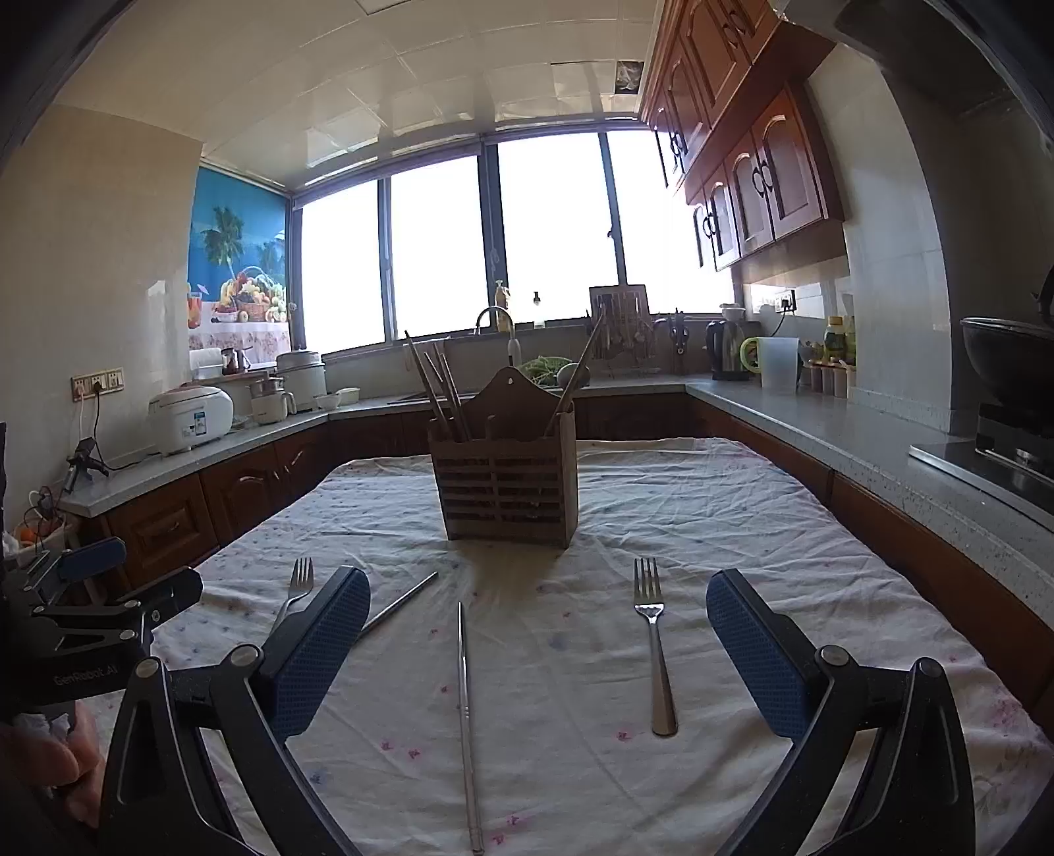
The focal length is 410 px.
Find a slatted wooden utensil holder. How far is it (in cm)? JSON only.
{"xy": [506, 486], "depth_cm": 41.4}
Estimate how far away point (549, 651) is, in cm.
26.0
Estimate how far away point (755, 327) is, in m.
1.76
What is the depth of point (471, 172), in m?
1.92
